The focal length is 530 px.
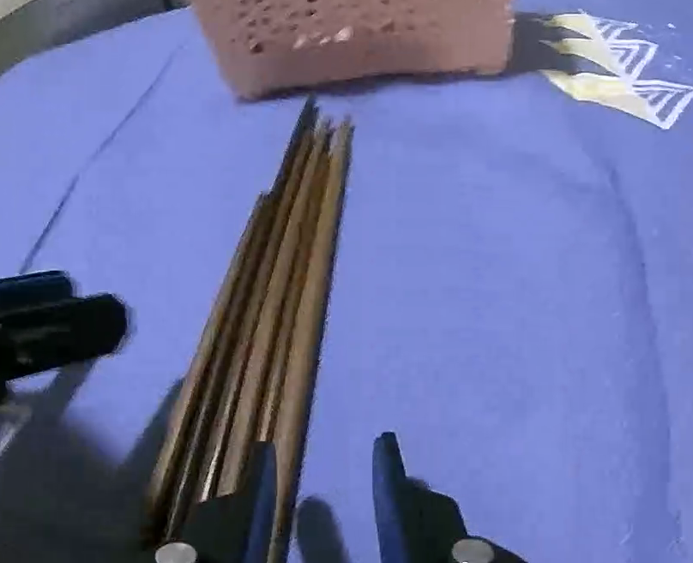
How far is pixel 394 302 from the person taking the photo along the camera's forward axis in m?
0.171

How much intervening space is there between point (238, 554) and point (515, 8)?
1.154 ft

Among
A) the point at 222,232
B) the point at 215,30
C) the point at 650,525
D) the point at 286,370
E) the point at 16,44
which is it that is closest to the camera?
the point at 650,525

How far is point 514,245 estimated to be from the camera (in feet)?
0.577

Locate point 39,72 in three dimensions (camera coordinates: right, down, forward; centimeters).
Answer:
(-34.2, -24.6, 49.2)

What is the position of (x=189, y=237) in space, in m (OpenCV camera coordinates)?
(-0.066, -0.019, 0.216)

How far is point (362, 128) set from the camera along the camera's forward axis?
0.785 ft

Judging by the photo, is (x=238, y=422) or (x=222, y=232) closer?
(x=238, y=422)

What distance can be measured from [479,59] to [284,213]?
0.131 m

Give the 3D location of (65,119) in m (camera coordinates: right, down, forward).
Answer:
(-0.211, -0.128, 0.349)

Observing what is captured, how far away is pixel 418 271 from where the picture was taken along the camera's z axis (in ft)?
0.582

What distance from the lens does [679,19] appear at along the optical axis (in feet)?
0.905

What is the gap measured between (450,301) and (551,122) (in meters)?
0.108

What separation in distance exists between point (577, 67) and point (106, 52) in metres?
0.422

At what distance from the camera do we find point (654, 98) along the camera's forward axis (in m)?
0.216

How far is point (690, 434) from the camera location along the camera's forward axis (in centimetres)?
12.0

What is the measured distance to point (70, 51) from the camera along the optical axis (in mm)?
503

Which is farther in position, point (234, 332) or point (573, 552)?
point (234, 332)

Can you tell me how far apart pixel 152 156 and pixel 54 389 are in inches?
5.51

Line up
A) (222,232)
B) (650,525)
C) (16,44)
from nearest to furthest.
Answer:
(650,525), (222,232), (16,44)

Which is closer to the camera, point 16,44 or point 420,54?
point 420,54

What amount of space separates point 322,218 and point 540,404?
4.11 inches

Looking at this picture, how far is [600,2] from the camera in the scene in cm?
30.2
